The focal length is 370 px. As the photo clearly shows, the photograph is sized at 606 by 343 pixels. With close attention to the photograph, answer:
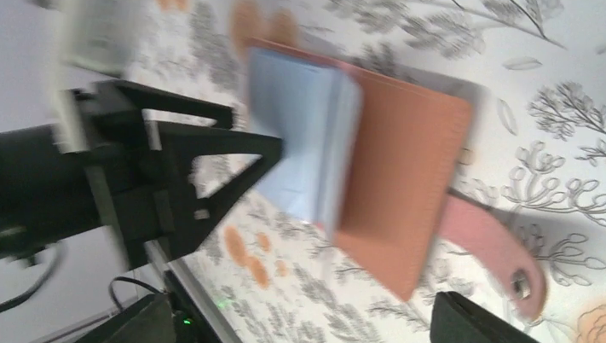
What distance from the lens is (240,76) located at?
27.0 centimetres

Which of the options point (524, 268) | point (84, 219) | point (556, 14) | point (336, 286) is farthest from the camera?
point (336, 286)

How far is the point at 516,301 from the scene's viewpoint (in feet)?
0.490

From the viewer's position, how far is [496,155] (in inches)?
5.63

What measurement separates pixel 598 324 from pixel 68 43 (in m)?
0.222

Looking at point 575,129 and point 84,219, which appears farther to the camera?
point 84,219

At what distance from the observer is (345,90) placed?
186mm

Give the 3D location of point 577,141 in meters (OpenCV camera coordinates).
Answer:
(0.091, -0.010, 0.121)

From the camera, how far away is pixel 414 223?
177 mm

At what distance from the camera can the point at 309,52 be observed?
0.208 m

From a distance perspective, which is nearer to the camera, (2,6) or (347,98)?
(347,98)

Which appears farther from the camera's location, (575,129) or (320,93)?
(320,93)

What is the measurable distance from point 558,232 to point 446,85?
0.069 meters

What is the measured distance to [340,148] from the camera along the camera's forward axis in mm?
195

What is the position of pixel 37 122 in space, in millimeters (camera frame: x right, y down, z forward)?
(-389, -72, 528)

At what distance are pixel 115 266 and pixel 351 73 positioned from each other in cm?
72.1

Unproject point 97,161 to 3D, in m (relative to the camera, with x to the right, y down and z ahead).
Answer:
(-0.082, -0.004, 0.145)

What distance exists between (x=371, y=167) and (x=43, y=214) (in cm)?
15.6

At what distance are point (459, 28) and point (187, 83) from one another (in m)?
0.265

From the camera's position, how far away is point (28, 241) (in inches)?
6.42

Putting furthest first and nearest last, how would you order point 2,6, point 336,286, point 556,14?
1. point 2,6
2. point 336,286
3. point 556,14

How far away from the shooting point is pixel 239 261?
35.1cm

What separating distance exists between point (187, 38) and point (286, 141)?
0.170m
